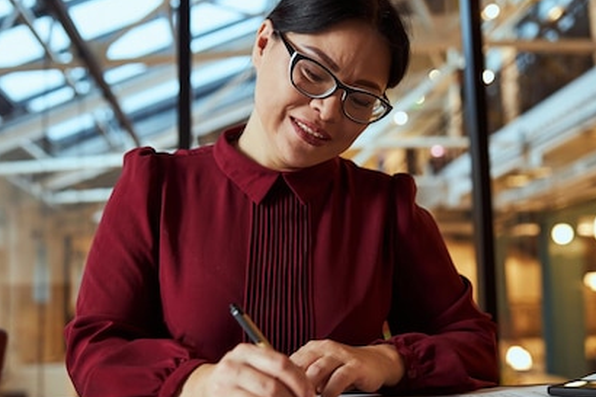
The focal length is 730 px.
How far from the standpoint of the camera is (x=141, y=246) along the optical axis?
4.36ft

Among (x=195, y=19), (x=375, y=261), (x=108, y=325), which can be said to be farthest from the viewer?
(x=195, y=19)

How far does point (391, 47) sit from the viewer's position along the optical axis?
1.39 metres

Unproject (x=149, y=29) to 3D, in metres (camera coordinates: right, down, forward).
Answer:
(-0.74, -0.84, 3.68)

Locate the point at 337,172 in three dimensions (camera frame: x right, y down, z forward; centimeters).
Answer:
(8, -5, 151)

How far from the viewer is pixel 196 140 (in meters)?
2.73

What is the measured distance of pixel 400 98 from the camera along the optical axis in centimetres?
343

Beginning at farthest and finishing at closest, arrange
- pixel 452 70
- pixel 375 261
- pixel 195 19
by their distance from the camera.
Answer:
pixel 452 70
pixel 195 19
pixel 375 261

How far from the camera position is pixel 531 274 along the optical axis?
3928 millimetres

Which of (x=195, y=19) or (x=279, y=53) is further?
(x=195, y=19)

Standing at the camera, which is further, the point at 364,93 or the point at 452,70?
the point at 452,70

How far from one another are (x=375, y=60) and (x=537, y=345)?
10.3 feet

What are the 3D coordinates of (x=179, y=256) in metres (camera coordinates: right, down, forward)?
(-0.22, 0.11, 1.35)

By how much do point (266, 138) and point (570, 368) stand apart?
3.76 metres

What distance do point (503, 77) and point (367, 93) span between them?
113 inches

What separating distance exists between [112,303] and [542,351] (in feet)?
11.2

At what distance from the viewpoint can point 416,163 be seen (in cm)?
329

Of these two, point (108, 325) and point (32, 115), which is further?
point (32, 115)

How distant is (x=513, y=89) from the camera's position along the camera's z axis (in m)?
4.07

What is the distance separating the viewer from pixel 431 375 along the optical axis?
119 centimetres

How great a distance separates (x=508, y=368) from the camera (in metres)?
3.70

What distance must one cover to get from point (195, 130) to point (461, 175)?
113cm

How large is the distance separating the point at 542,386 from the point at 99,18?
3.21m
